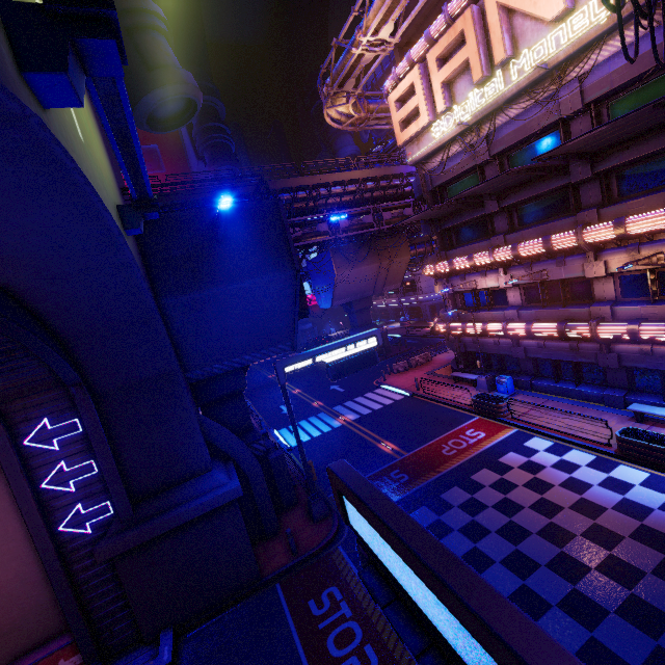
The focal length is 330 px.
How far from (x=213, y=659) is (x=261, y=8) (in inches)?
3797

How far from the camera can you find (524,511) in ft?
41.1

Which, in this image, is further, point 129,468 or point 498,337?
point 498,337

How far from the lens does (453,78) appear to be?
18.9 meters

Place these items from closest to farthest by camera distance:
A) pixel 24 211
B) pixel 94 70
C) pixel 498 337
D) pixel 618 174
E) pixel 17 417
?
pixel 94 70 → pixel 24 211 → pixel 17 417 → pixel 618 174 → pixel 498 337

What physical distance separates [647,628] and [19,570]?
17392 millimetres

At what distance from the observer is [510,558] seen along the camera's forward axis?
35.5 feet

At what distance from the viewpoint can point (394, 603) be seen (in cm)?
365

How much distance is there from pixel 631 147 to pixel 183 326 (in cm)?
1956

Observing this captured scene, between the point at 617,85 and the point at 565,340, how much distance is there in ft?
39.0

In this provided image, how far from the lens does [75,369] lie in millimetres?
9617

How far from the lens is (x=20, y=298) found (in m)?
7.48

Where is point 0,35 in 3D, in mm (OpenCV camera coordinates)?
(-2494, -2229, 2498)

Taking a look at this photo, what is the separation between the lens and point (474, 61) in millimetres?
17047

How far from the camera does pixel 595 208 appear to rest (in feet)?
51.1

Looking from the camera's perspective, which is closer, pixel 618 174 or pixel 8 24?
pixel 8 24

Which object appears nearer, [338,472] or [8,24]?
[8,24]

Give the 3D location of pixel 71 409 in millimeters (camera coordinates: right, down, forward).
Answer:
(-7988, 2366, 10164)

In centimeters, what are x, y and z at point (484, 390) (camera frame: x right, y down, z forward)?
(1059, 401, 2312)

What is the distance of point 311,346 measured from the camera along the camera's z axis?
5628 centimetres

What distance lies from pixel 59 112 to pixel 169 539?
12000 millimetres

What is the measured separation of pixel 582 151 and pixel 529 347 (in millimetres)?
11035

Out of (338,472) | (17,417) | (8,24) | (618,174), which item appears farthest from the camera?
(618,174)
